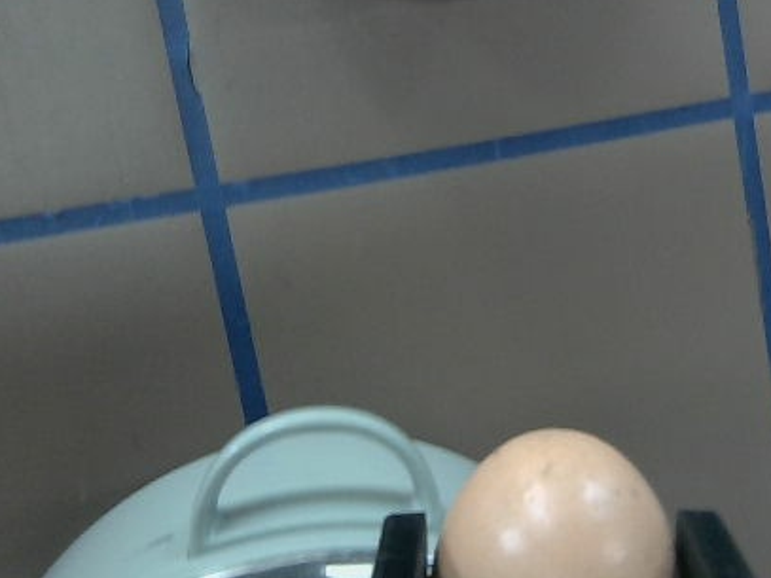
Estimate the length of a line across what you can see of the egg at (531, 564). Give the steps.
Actual size ≈ 3.9 cm
Edge pixels: (436, 564), (673, 564)
Size in pixels = 673 - 436 = 237 px
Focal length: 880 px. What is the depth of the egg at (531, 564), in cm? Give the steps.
Depth = focal length * actual size / size in pixels = 880 * 3.9 / 237 = 14.5 cm
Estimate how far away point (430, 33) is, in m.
0.369
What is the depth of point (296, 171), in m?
0.362
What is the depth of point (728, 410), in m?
0.408
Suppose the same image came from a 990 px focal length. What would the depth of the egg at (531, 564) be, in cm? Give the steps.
Depth = focal length * actual size / size in pixels = 990 * 3.9 / 237 = 16.3 cm
